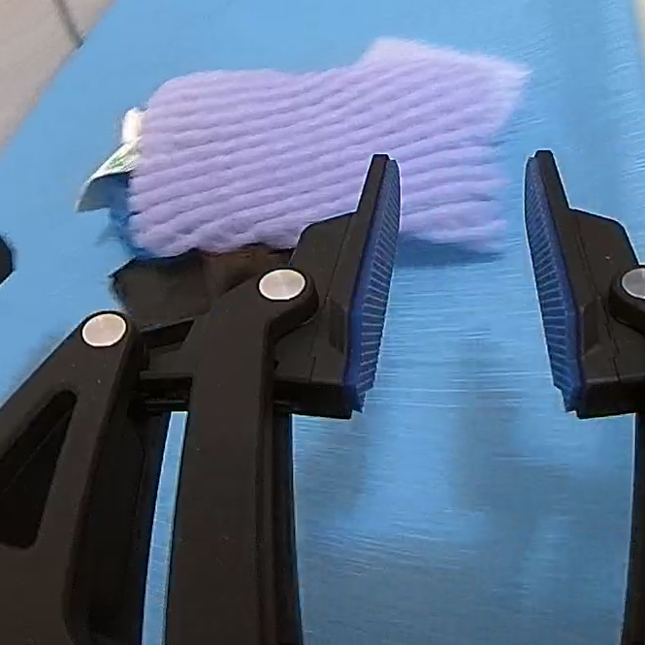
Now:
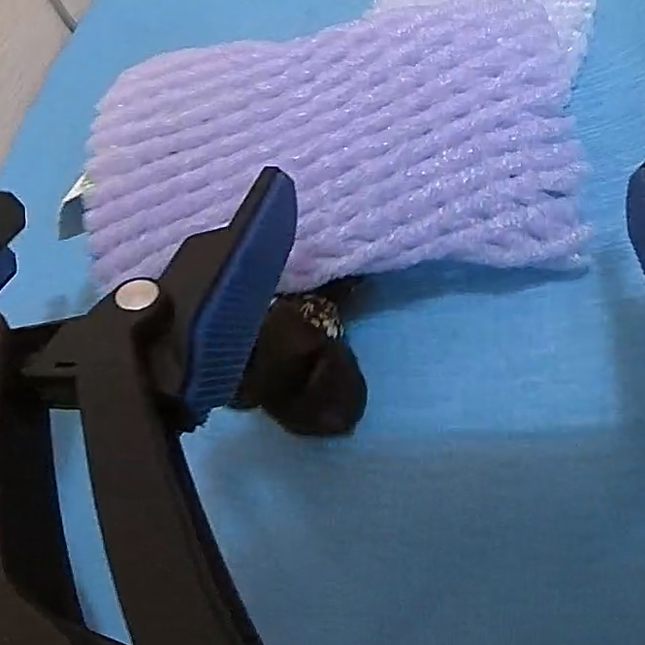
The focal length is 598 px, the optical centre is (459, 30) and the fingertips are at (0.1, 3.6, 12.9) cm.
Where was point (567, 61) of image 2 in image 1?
[503, 110]
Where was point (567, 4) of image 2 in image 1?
[509, 72]
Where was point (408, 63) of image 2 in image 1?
[387, 99]
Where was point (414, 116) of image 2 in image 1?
[388, 136]
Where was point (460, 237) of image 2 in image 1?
[413, 218]
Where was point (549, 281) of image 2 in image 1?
[473, 260]
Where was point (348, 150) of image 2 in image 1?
[341, 153]
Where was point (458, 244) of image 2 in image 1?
[410, 223]
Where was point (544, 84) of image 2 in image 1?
[483, 123]
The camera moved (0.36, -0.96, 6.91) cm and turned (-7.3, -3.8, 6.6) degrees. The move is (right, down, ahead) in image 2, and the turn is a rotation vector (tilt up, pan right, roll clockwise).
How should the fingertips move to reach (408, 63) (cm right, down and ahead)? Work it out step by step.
Match in image 1: (387, 99)
Lens distortion: small
Without the rotation = (387, 99) rotated by (7.3, 3.8, -6.6) degrees = (431, 28)
Shift in y = 28 - 63 = -35 px
Pixels from centre = 28 - 30 = -2 px
Depth = (focal length * move down - pixels from centre * move ahead) / shift = (598 * (-0.96) - (-2) * 6.91) / (-35) = (-574.08 - (-13.82)) / (-35) = -560.26 / (-35) = 16.0 cm
Right of the camera = (x - centre x) * depth / focal length = (408 - 459) * 16.0 / 598 = -1.4 cm
Down from the camera = (y - centre y) * depth / focal length = (63 - 30) * 16.0 / 598 = 0.9 cm
Offset = (right, down, depth) - fingertips = (-1.4, 0.9, 16.0) - (0.1, 3.6, 12.9) = (-1.5, -2.7, 3.1) cm
Between the fingers? no
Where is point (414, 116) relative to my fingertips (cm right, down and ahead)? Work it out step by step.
Match in image 1: (388, 136)
Lens distortion: small
Without the rotation = (388, 136) rotated by (7.3, 3.8, -6.6) degrees = (437, 64)
Shift in y = 64 - 116 = -52 px
Pixels from centre = 64 - 30 = 34 px
Depth = (focal length * move down - pixels from centre * move ahead) / shift = (598 * (-0.96) - 34 * 6.91) / (-52) = (-574.08 - 234.94) / (-52) = -809.02 / (-52) = 15.6 cm
Right of the camera = (x - centre x) * depth / focal length = (414 - 459) * 15.6 / 598 = -1.2 cm
Down from the camera = (y - centre y) * depth / focal length = (116 - 30) * 15.6 / 598 = 2.2 cm
Offset = (right, down, depth) - fingertips = (-1.2, 2.2, 15.6) - (0.1, 3.6, 12.9) = (-1.3, -1.4, 2.7) cm
Between the fingers? no
